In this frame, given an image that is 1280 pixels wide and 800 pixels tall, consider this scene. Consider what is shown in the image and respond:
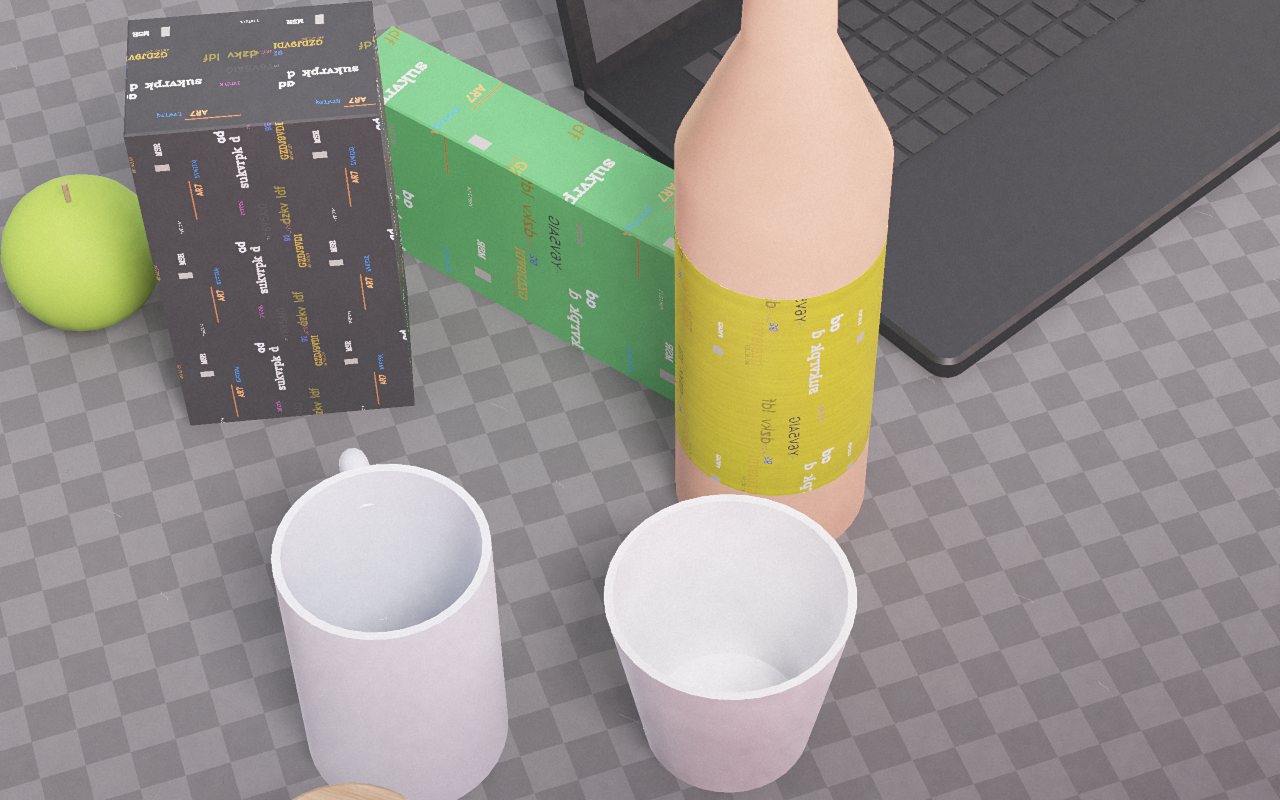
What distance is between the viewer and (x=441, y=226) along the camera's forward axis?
1072 mm

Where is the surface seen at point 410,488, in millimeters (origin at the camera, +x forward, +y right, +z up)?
(891, -81, -31)

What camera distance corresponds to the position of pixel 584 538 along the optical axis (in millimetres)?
1002

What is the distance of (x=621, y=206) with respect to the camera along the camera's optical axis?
998 millimetres

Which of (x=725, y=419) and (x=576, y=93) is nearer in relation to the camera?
(x=725, y=419)

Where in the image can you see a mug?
(386, 578)

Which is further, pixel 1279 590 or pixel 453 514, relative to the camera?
pixel 1279 590

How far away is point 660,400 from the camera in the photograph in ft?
3.439

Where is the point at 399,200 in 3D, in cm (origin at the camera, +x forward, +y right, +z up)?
(107.9, -10.2, 8.5)

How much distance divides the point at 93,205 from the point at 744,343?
0.303 m

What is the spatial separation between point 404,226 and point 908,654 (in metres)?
0.294

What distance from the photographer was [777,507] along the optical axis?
909 mm

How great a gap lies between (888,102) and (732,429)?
0.262 meters

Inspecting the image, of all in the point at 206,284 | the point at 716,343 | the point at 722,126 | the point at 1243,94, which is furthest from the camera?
the point at 1243,94

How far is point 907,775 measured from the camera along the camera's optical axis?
3.051ft

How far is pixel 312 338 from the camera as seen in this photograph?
3.312ft

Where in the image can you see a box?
(533, 209)

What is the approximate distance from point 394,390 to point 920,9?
0.327 m

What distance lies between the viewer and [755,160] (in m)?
0.844
